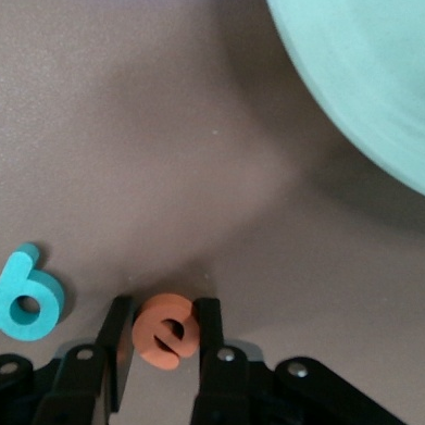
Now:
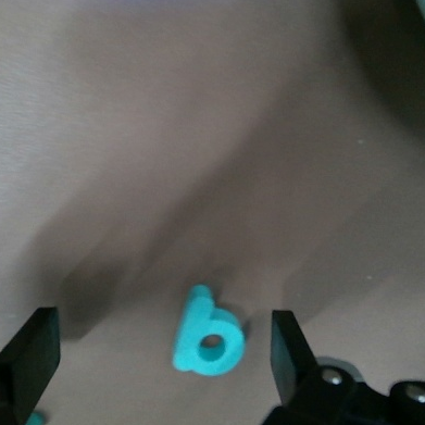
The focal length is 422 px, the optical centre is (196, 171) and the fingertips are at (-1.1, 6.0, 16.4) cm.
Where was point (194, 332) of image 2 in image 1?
[9, 289]
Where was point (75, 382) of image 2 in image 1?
out of view
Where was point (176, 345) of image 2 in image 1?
out of view
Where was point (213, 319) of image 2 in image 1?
[30, 278]
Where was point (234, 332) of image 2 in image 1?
[50, 298]
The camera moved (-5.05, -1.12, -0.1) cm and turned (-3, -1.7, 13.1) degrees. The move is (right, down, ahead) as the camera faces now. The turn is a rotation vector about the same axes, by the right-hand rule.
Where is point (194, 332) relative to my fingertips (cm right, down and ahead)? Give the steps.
Same point in image 1: (9, 289)
Lens distortion: small
Without the rotation = (9, 289) rotated by (3, 1.7, -13.1) degrees = (55, 301)
Shift in x = 55 - 194 = -139 px
Pixels from centre = 55 - 196 = -141 px
Depth = (focal length · move right - pixels from centre · move ahead) / shift = (422 · (-5.05) - (-141) · (-0.1)) / (-139) = (-2131.1 - 14.1) / (-139) = -2145.2 / (-139) = 15.4 cm
Right of the camera = (x - centre x) · depth / focal length = (194 - 196) · 15.4 / 422 = -0.1 cm
Down from the camera = (y - centre y) · depth / focal length = (332 - 171) · 15.4 / 422 = 5.9 cm
Offset = (right, down, depth) - fingertips = (-0.1, 5.9, 15.4) - (-1.1, 6.0, 16.4) = (1.0, -0.1, -1.0) cm
Between the fingers? yes
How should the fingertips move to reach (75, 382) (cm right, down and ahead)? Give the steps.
Same point in image 1: out of view, so can't triangulate
Depth ≈ 16.1 cm
Right of the camera = (x - centre x) · depth / focal length = (75 - 196) · 16.1 / 422 = -4.6 cm
Down from the camera = (y - centre y) · depth / focal length = (382 - 171) · 16.1 / 422 = 8.1 cm
Offset = (right, down, depth) - fingertips = (-4.6, 8.1, 16.1) - (-1.1, 6.0, 16.4) = (-3.5, 2.1, -0.3) cm
Between the fingers? no
